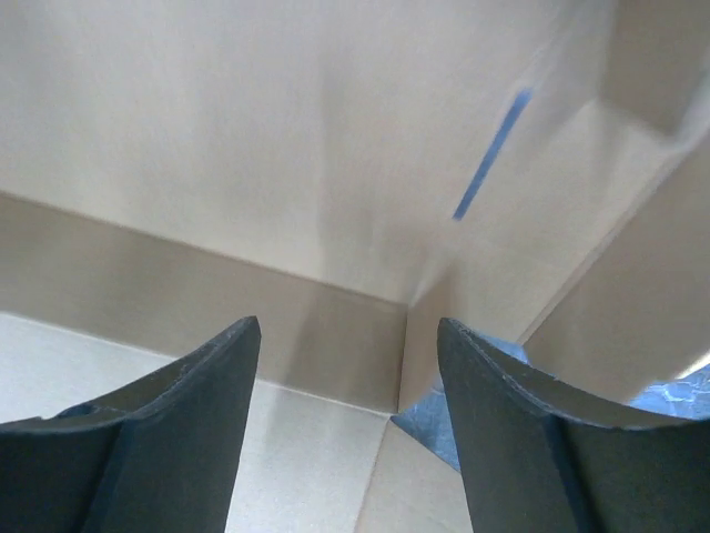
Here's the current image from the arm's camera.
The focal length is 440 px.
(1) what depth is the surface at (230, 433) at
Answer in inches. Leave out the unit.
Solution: 4.6
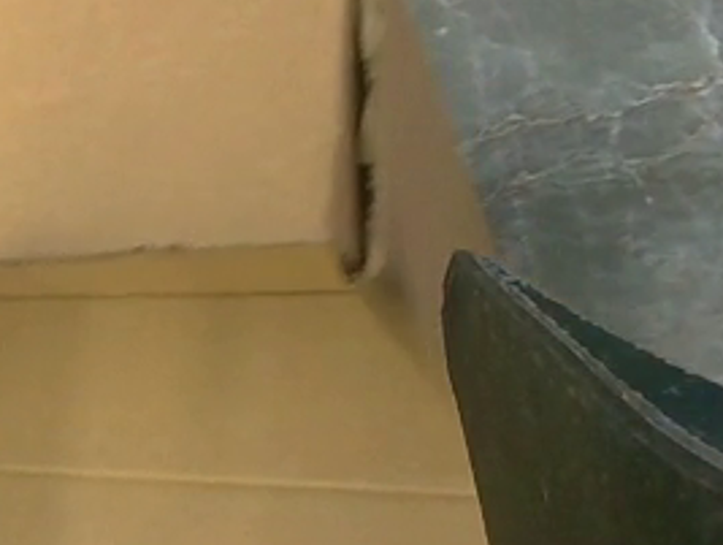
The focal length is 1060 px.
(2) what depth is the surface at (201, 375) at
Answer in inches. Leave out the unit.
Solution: 13.5
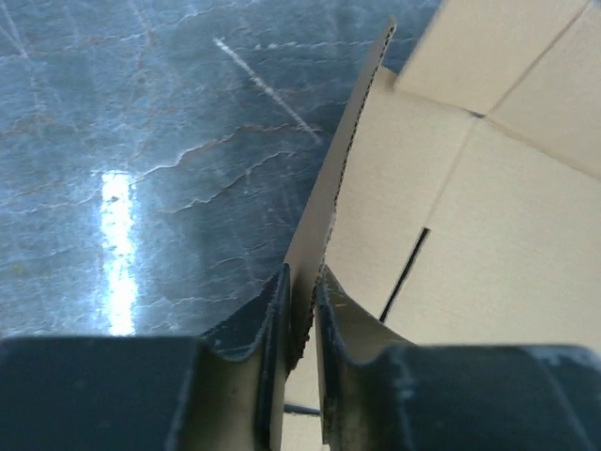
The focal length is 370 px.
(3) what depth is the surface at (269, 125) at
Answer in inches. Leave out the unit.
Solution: 7.0
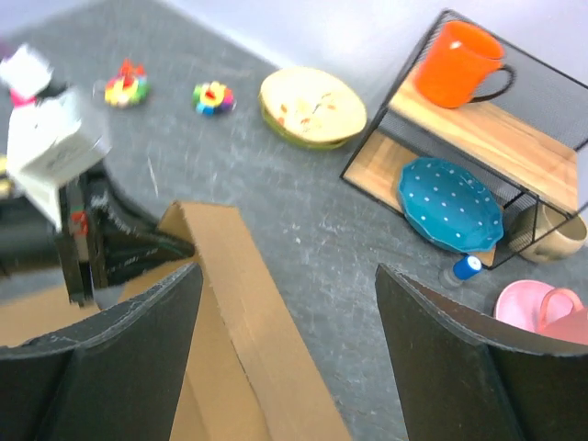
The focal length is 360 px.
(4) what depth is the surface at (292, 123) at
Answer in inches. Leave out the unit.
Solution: 25.0
